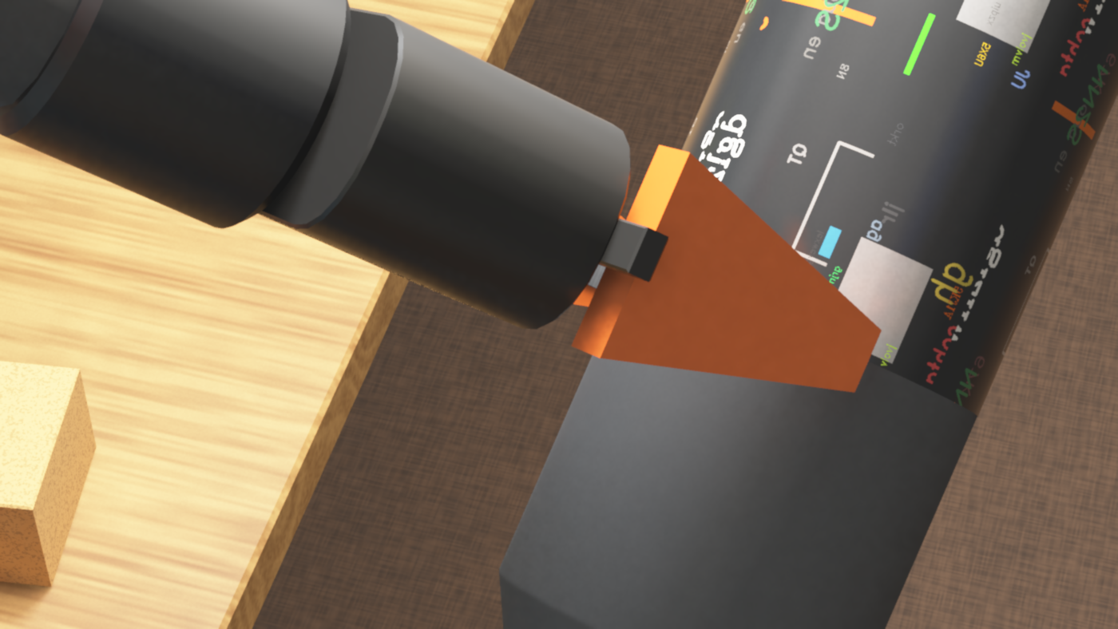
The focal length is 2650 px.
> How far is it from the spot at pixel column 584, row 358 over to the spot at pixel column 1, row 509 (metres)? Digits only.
1.170
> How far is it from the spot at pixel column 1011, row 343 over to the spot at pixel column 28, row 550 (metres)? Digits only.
1.262
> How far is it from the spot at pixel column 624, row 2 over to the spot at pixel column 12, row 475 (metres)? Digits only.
1.477
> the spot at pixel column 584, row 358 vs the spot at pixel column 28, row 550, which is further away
spot at pixel column 584, row 358
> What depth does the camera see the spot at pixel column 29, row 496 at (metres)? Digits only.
0.883
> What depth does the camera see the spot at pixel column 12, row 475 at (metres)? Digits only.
0.890
